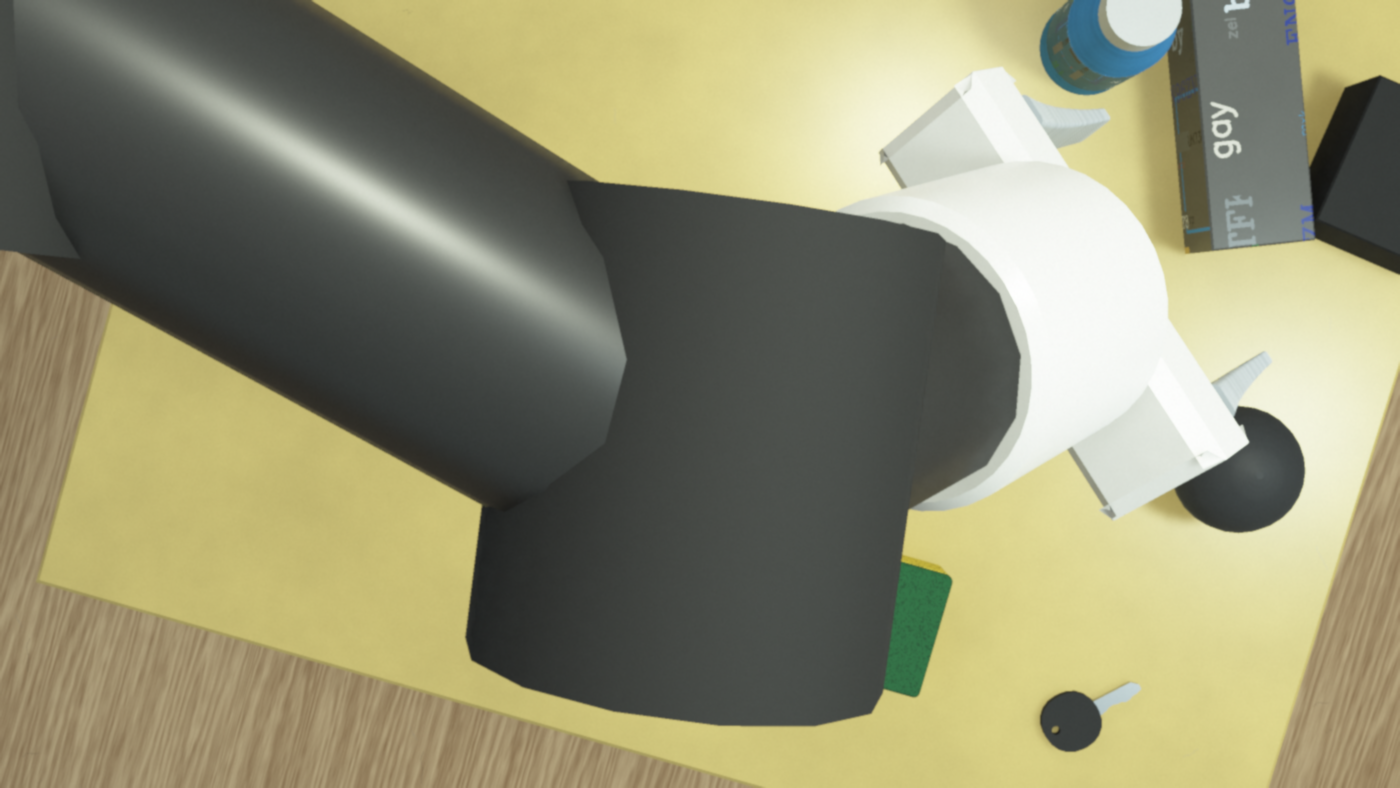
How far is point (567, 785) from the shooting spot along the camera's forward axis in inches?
54.41

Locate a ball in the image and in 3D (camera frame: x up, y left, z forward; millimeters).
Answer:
(1249,478), at (-36, -235, 657)

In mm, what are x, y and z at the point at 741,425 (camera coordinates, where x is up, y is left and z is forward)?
(-5, -7, 254)

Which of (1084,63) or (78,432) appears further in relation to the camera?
(78,432)

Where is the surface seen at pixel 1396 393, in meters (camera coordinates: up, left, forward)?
(0.000, -0.617, 1.363)

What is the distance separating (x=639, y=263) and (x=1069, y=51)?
0.452m

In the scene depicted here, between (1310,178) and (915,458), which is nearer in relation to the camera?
(915,458)

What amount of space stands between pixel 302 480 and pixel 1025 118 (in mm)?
427

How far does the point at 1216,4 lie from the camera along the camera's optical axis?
0.664 meters

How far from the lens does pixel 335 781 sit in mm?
1382

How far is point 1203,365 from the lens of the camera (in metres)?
0.711

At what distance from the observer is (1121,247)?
36.0 centimetres

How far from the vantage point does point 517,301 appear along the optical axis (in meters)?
0.250

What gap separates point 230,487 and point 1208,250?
0.456m

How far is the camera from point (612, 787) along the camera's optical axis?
54.41 inches

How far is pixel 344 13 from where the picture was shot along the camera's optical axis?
27.68 inches

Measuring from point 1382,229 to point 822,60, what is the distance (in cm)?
25.7

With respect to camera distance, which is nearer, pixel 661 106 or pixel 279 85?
pixel 279 85
